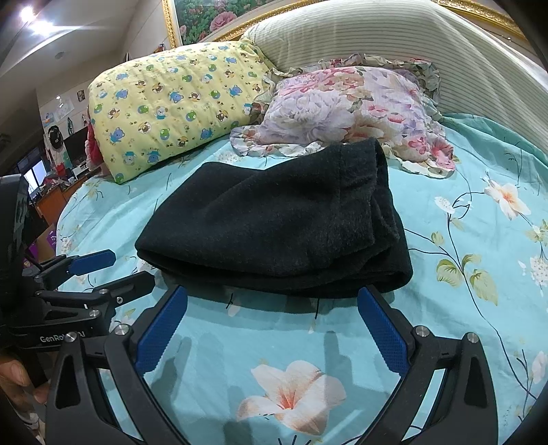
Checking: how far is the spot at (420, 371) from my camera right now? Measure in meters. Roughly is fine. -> 0.05
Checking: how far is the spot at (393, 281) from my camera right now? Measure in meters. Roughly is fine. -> 0.14
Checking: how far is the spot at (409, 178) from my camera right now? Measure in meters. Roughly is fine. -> 0.26
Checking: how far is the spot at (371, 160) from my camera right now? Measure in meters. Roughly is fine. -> 0.14
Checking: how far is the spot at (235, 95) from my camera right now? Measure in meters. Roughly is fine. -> 0.45
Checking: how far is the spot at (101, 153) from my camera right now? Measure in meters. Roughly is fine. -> 0.35
